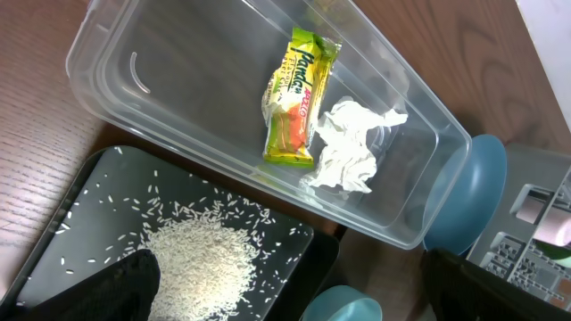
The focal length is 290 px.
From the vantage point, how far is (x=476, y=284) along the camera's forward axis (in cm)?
6.9

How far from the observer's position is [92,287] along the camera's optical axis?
6.6cm

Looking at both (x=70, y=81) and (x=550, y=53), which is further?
(x=550, y=53)

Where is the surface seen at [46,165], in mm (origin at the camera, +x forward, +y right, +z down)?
(217, -182, 3)

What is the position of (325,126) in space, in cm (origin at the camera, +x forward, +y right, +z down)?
(29.2, 3.7, -3.5)

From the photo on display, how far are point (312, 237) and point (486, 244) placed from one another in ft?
1.18

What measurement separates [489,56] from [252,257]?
0.46m

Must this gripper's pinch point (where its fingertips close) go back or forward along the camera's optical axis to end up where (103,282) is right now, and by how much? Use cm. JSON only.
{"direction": "back", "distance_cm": 2.6}

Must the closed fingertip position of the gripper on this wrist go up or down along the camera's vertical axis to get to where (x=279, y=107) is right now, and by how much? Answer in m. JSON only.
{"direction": "up", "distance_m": 0.081}

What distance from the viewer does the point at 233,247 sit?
31.2 centimetres

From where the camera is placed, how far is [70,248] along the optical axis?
0.23 meters

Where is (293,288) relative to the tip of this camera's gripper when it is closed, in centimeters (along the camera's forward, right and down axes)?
(27.1, 0.7, 12.8)

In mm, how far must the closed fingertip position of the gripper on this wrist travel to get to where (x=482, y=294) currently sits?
54

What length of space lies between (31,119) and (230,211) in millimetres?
176

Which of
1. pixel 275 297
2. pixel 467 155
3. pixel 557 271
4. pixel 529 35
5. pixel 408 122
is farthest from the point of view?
pixel 557 271

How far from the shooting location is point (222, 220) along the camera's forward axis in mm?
297

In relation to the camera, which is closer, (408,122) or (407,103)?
(407,103)

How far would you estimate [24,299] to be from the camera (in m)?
0.23

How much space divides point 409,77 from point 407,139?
0.380 ft

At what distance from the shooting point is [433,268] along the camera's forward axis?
8.9 cm

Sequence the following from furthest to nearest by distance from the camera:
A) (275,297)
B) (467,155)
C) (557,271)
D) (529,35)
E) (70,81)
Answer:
1. (557,271)
2. (529,35)
3. (275,297)
4. (467,155)
5. (70,81)

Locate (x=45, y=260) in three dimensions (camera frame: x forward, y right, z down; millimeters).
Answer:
(228, -193, 79)

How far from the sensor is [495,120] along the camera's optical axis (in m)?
0.51

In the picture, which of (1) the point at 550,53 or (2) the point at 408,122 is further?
(1) the point at 550,53

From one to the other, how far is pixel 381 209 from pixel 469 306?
0.883 ft

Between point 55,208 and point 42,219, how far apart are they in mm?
13

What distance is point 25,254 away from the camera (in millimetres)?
225
